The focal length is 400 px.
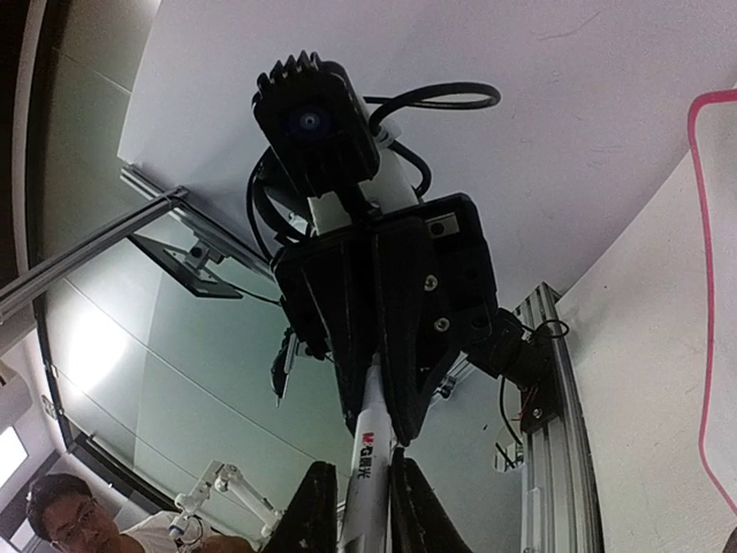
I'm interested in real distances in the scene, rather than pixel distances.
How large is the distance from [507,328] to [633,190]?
34.4cm

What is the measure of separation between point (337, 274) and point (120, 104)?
1.42m

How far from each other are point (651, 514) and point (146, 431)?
2689 mm

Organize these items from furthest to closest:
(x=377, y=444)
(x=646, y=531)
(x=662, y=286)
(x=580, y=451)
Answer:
(x=662, y=286), (x=580, y=451), (x=646, y=531), (x=377, y=444)

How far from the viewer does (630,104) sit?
489 mm

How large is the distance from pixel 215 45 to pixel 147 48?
0.18m

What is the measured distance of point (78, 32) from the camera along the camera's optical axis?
1.02m

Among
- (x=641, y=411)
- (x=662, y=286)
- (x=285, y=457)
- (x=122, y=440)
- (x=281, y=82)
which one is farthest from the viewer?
(x=122, y=440)

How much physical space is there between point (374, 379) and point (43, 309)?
2.69 meters

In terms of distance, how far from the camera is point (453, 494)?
56.6 centimetres

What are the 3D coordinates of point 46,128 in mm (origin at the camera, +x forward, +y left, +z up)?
(1270, 1370, 642)

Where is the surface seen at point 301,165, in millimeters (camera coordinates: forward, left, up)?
(151, 23, 43)

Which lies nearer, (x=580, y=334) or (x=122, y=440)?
(x=580, y=334)

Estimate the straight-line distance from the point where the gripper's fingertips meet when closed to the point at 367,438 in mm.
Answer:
10

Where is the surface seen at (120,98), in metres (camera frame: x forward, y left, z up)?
(1.118, 0.841, 0.620)

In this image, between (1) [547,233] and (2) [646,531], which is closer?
(2) [646,531]

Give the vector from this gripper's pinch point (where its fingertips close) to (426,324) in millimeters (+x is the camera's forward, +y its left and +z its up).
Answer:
(72, -26, 31)

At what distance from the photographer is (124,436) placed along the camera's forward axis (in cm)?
239.7

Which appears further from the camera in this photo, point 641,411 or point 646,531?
point 641,411

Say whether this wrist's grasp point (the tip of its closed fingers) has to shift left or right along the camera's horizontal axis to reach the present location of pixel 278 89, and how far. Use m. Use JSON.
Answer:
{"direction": "left", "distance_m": 0.031}

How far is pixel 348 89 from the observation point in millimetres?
131

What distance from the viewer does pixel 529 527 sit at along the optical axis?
0.37m

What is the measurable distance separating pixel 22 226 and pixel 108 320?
709mm

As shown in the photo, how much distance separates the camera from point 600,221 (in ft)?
1.96

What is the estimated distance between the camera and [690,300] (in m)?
0.35

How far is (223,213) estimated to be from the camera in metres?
0.78

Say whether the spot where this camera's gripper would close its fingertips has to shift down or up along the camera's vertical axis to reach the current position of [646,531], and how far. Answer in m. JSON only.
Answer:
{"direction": "down", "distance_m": 0.179}
